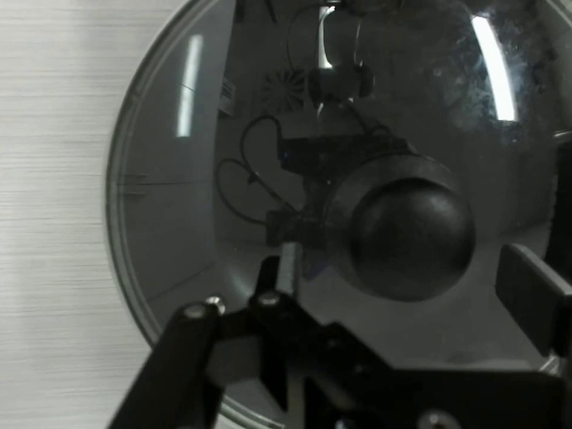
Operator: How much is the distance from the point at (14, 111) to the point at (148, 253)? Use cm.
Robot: It comes to 17.5 cm.
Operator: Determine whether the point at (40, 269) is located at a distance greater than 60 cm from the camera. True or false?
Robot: False
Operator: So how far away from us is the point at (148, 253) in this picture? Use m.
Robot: 0.213 m from the camera.
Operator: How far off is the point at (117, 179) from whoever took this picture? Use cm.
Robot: 20.3 cm, roughly.
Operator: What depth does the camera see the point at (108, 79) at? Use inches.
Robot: It's about 12.0 in away.
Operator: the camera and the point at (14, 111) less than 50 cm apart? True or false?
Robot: True
